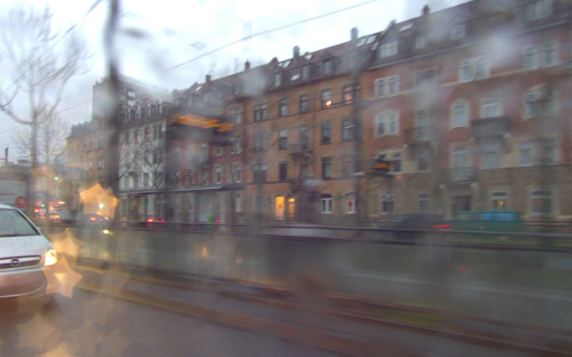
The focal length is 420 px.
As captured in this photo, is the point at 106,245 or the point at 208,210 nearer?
the point at 106,245

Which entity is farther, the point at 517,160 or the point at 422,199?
the point at 422,199

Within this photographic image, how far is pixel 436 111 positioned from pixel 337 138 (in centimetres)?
936

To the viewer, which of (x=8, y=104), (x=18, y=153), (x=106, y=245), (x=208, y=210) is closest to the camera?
(x=106, y=245)

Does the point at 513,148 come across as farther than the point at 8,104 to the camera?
Yes

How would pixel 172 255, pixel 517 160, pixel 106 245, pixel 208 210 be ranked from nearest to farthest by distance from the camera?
pixel 172 255, pixel 106 245, pixel 517 160, pixel 208 210

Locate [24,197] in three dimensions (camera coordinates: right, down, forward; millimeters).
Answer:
(-9410, 666, 14076)

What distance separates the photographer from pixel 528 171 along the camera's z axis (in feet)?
108

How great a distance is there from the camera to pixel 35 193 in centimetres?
1192

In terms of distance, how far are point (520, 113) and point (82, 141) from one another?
67.3m

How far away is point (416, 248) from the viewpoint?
45.4ft

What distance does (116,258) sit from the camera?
8.27m

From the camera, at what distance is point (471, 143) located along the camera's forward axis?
35.1 metres

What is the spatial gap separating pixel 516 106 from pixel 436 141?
5.98 m

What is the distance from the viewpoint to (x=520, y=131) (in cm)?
3335

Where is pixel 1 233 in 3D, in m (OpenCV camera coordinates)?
(-4.66, 0.88, 6.34)

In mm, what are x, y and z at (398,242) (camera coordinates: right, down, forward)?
(4441, 2507, 17126)

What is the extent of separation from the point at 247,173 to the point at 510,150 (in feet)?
86.6

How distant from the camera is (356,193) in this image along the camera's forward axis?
40.7 metres

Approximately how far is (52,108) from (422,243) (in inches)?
561

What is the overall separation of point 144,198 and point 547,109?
5556cm

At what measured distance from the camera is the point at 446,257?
13.2m

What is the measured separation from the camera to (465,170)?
1402 inches
